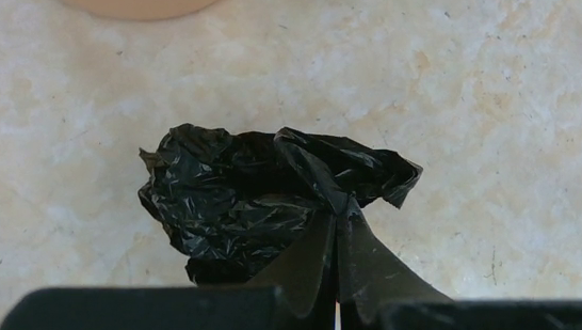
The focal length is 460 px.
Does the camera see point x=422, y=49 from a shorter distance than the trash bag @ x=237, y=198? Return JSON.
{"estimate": false}
